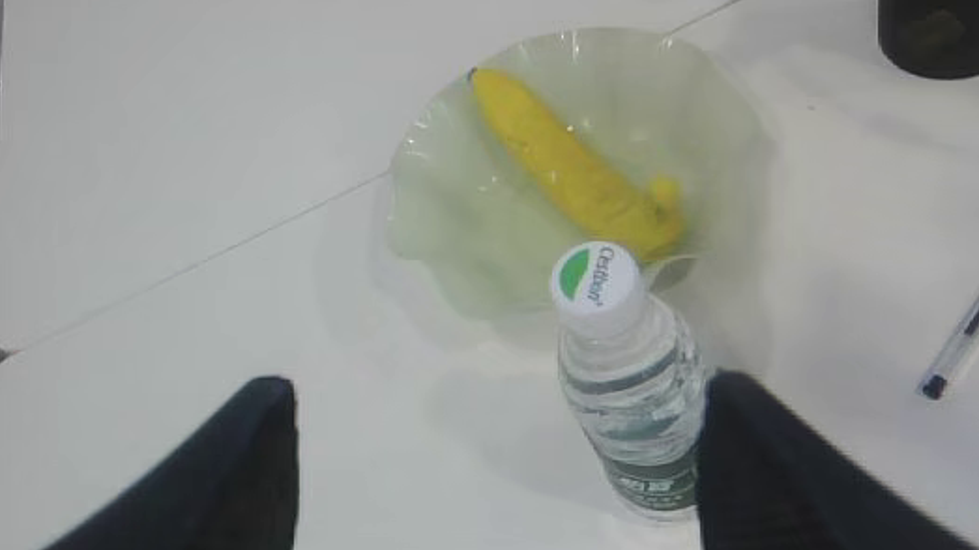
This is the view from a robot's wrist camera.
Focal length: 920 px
Operator: How far do the arm's fingertips sit from the bottle at (633, 375)?
Robot: About 23.0 cm from the bottle at (633, 375).
Operator: The banana at (592, 193) - right of the hand or not?
Robot: yes
Operator: Am I, at my fingertips, closer than 70 cm to the pen at (961, 350)?
Robot: yes
Operator: Project the fingertip-to-banana at (592, 193) vector onto the approach axis: how long is it?
Robot: Approx. 38.7 cm.
